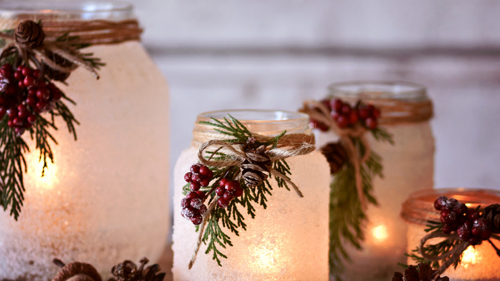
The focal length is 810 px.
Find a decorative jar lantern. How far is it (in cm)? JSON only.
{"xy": [363, 176], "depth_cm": 59.4}
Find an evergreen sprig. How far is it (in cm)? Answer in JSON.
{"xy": [249, 195], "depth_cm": 48.0}
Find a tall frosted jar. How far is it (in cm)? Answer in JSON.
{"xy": [396, 170], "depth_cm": 59.8}
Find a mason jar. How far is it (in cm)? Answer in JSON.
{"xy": [270, 227], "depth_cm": 49.4}
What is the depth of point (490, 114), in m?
0.742
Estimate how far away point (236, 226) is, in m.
0.485
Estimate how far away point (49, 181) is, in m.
0.550
